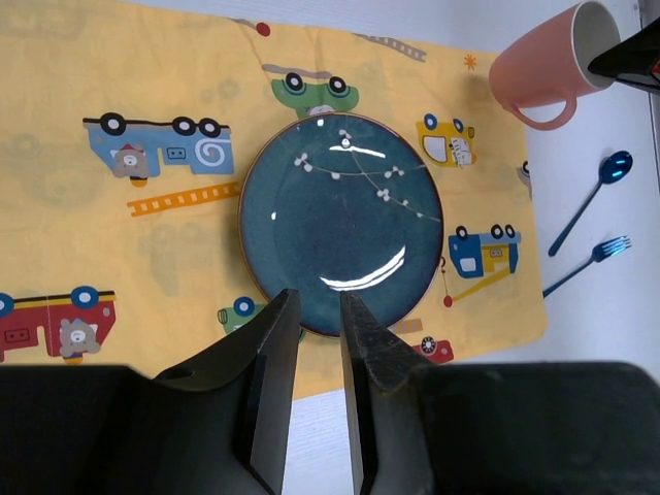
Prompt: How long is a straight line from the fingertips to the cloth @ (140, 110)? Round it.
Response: 28 cm.

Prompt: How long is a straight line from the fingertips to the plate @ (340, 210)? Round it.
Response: 26 cm.

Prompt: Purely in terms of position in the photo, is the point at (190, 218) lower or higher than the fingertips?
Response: Higher.

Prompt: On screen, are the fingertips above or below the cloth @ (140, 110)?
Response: Below.

